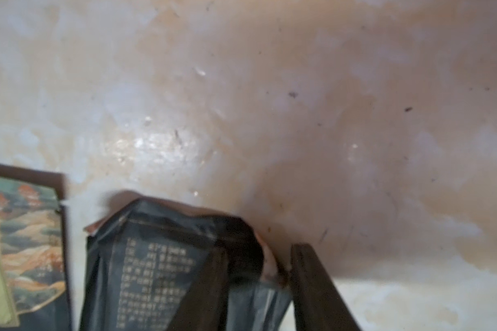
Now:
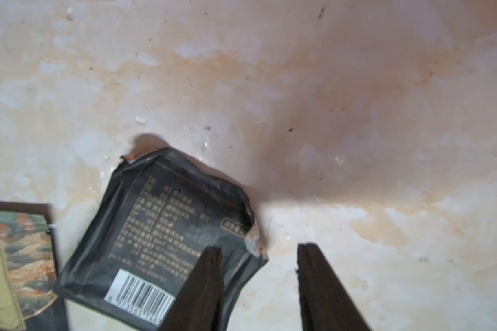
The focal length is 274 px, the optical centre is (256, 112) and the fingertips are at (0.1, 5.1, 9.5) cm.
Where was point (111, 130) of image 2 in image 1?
[157, 82]
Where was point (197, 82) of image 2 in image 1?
[291, 29]
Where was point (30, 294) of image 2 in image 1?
[27, 286]
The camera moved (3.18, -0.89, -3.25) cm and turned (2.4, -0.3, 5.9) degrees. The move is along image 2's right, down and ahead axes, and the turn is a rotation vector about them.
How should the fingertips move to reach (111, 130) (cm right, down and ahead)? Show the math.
Match in image 1: (157, 82)
Lens distortion: small
Without the rotation = (157, 82) rotated by (-2.4, 0.3, -5.9) degrees = (157, 104)
Disparity in x = 157 - 111 = 46 px
Pixels from centre = 157 - 256 = -99 px
Depth = (focal length · move right - pixels from centre · move ahead) / disparity = (274 · 3.18 - (-99) · (-3.25)) / 46 = (871.32 - 321.75) / 46 = 549.57 / 46 = 11.9 cm
Right of the camera = (x - centre x) · depth / focal length = (111 - 256) · 11.9 / 274 = -6.3 cm
Down from the camera = (y - centre y) · depth / focal length = (130 - 112) · 11.9 / 274 = 0.8 cm
Offset = (right, down, depth) - fingertips = (-6.3, 0.8, 11.9) - (0.1, 5.1, 9.5) = (-6.4, -4.3, 2.4) cm
Between the fingers? no
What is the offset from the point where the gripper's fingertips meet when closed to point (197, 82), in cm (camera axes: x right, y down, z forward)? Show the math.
Match in image 1: (291, 29)
Lens distortion: small
Without the rotation = (291, 29) rotated by (-2.4, 0.3, -5.9) degrees = (284, 38)
Disparity in x = 284 - 197 = 87 px
Pixels from centre = 284 - 256 = 28 px
Depth = (focal length · move right - pixels from centre · move ahead) / disparity = (274 · 3.18 - 28 · (-3.25)) / 87 = (871.32 - (-91)) / 87 = 962.32 / 87 = 11.1 cm
Right of the camera = (x - centre x) · depth / focal length = (197 - 256) · 11.1 / 274 = -2.4 cm
Down from the camera = (y - centre y) · depth / focal length = (82 - 112) · 11.1 / 274 = -1.2 cm
Offset = (right, down, depth) - fingertips = (-2.4, -1.2, 11.1) - (0.1, 5.1, 9.5) = (-2.5, -6.3, 1.6) cm
Between the fingers? no
